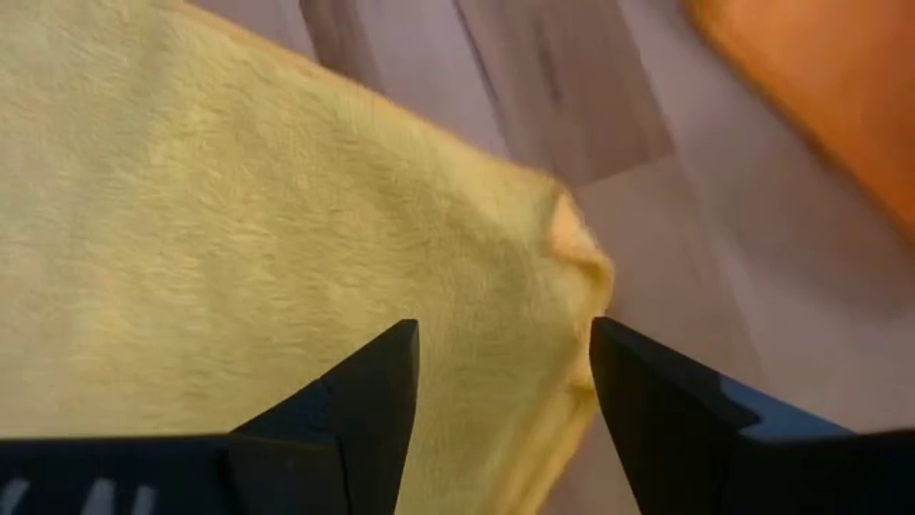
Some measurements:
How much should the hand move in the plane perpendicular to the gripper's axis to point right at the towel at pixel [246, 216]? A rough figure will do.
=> 8 cm to the left, 2 cm up
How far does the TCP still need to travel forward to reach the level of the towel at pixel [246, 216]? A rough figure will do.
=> approx. 4 cm
